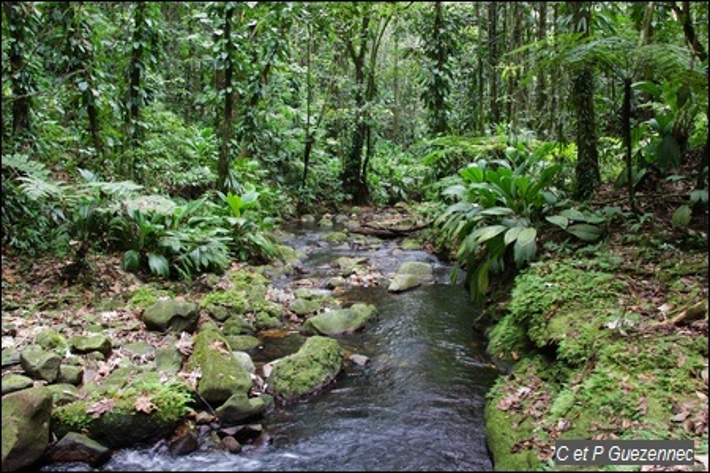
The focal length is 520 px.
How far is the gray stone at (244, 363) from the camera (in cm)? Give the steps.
Edge pixels: (233, 350), (253, 373)
True span ≈ 30.0 cm
Apparent span = sqrt((253 - 233)^2 + (373 - 350)^2) = 30 px
Depth = focal length * true span / apparent span = 520 * 30.0 / 30 = 520.0 cm
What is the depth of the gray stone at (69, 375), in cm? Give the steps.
Edge pixels: (58, 372), (83, 376)
True span ≈ 20.8 cm
Apparent span = sqrt((83 - 58)^2 + (376 - 372)^2) = 25 px
Depth = focal length * true span / apparent span = 520 * 20.8 / 25 = 432.6 cm
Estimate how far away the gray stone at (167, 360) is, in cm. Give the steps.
Edge pixels: (154, 360), (182, 360)
True span ≈ 26.1 cm
Apparent span = 182 - 154 = 28 px
Depth = focal length * true span / apparent span = 520 * 26.1 / 28 = 484.7 cm
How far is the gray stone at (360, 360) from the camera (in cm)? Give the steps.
Edge pixels: (347, 357), (369, 362)
True span ≈ 24.0 cm
Apparent span = sqrt((369 - 347)^2 + (362 - 357)^2) = 23 px
Depth = focal length * true span / apparent span = 520 * 24.0 / 23 = 542.6 cm
